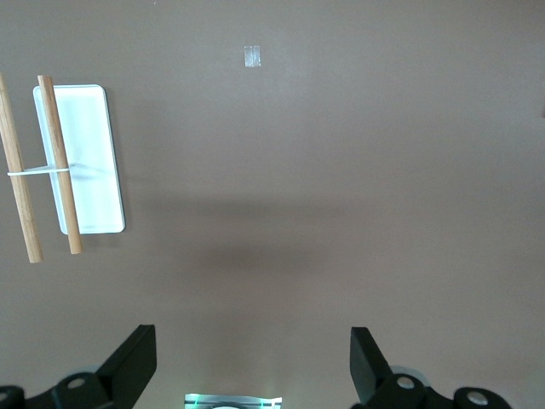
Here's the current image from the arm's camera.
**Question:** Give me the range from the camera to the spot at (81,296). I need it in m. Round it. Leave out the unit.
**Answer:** 0.59

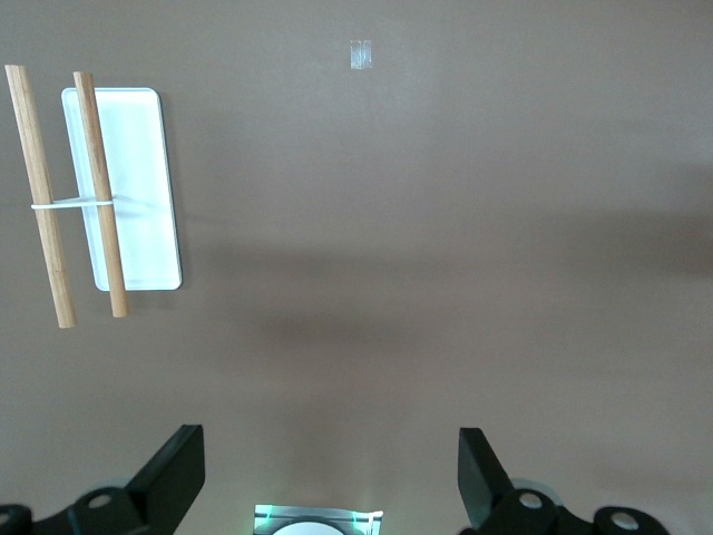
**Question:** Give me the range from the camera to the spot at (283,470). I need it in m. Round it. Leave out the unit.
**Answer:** 0.63

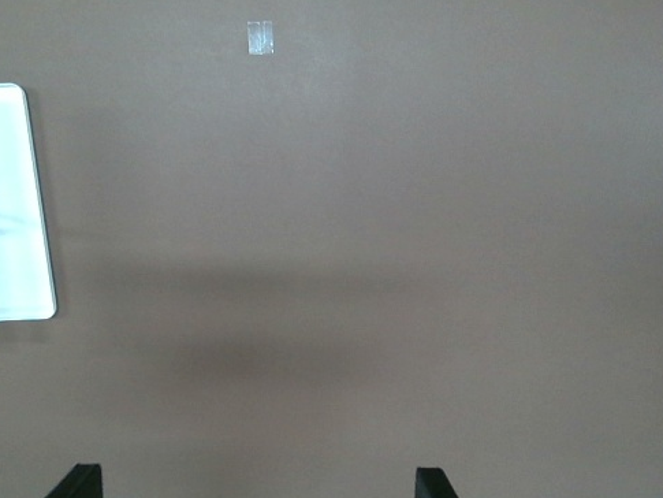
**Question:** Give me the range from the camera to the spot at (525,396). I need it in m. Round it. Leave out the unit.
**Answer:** 0.62

